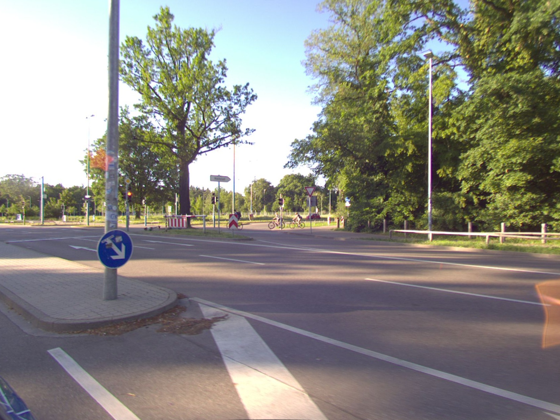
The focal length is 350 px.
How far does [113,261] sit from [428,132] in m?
19.8

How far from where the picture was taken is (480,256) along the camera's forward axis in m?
11.9

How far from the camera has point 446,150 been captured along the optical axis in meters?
21.7

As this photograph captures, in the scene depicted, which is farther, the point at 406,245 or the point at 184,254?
the point at 406,245

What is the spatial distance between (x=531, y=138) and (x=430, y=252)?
9.23 metres

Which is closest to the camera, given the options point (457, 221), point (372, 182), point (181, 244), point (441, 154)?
point (181, 244)

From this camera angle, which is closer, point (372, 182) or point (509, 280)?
point (509, 280)

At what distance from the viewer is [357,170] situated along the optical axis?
27.1 metres

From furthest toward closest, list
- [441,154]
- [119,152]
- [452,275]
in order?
1. [119,152]
2. [441,154]
3. [452,275]

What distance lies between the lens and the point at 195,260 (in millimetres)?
10622

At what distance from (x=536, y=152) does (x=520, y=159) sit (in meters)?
1.12

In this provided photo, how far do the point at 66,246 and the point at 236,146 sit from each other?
19213mm

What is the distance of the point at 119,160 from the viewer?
66.7 m

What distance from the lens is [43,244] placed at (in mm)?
16727

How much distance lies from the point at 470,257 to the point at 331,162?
16658 mm

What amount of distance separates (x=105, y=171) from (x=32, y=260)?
207 ft

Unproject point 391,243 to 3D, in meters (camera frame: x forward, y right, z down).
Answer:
(16.75, 5.27, 1.53)

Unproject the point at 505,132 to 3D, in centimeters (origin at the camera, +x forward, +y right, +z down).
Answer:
(1825, 1160, -386)

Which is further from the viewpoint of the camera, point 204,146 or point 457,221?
point 204,146

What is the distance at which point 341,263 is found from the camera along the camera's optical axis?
965 centimetres

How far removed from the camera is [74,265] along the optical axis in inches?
355

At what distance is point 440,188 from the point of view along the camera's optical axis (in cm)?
2342

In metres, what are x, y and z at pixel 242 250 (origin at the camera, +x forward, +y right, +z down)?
(13.17, -1.44, 1.48)
